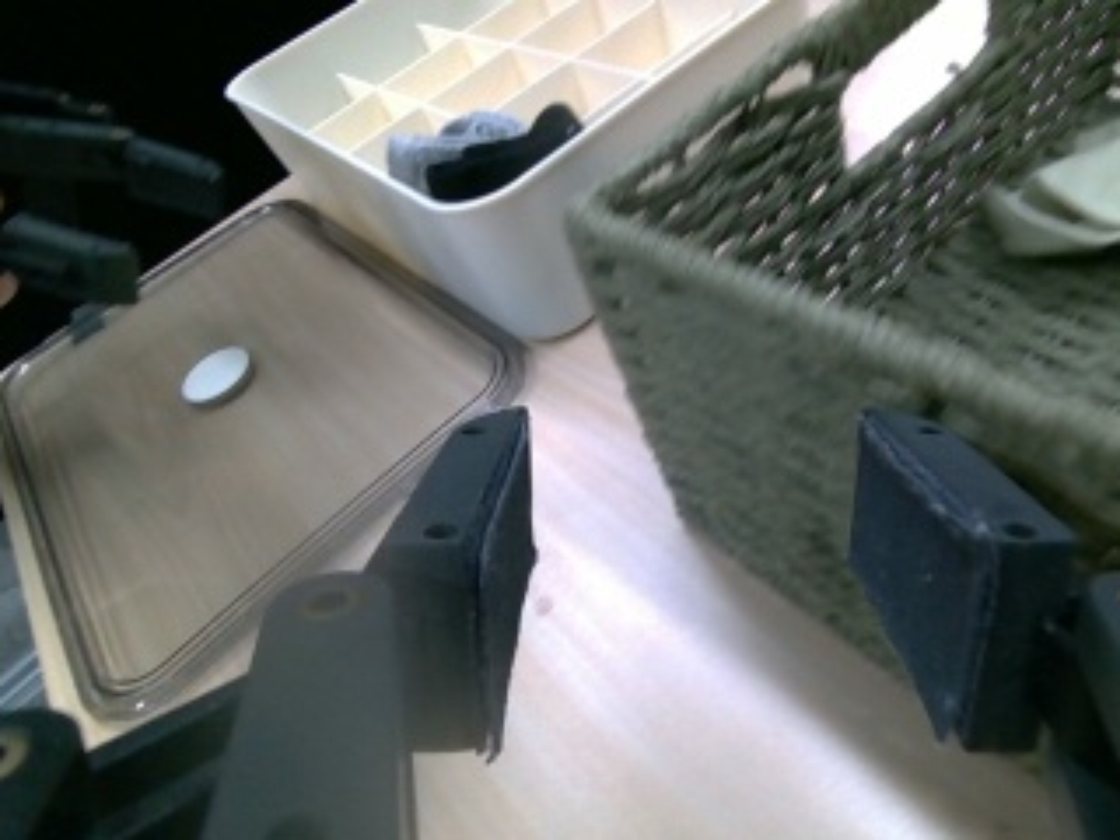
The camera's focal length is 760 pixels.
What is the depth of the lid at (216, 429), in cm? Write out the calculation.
Actual span ≈ 20.3 cm
Edges: (44, 571), (406, 273)
Span in the image = √((406 - 44)² + (571 - 273)²) = 469 px
Depth = focal length · actual span / span in the image = 760 · 20.3 / 469 = 32.9 cm
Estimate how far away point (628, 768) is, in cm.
20.0
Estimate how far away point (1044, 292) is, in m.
0.254
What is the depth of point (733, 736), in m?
0.197
